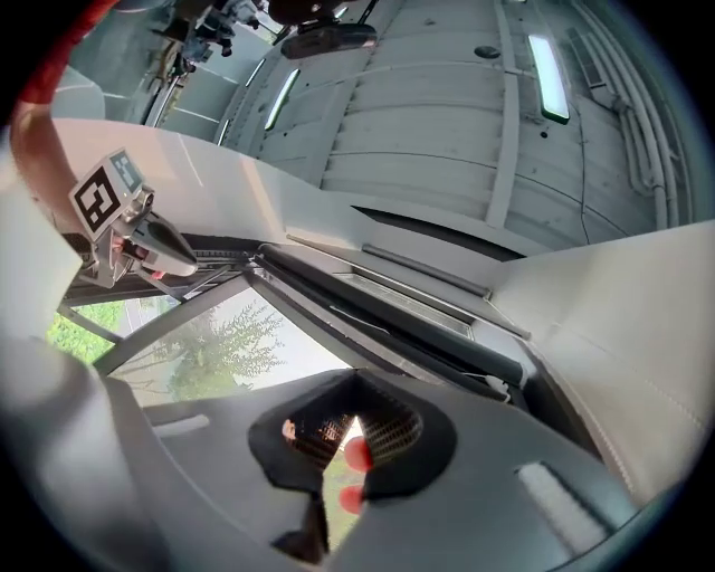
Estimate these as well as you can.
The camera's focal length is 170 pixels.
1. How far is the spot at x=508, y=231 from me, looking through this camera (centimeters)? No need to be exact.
About 75 centimeters from the camera.
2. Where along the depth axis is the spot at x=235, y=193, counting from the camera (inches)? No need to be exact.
Roughly 15 inches from the viewpoint.
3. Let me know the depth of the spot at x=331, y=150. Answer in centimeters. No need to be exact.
About 161 centimeters from the camera.
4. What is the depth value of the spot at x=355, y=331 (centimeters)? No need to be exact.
It's 29 centimeters away.
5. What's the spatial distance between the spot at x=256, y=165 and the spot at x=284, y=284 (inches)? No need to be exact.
Estimated: 14 inches.
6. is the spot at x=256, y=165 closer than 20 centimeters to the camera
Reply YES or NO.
NO
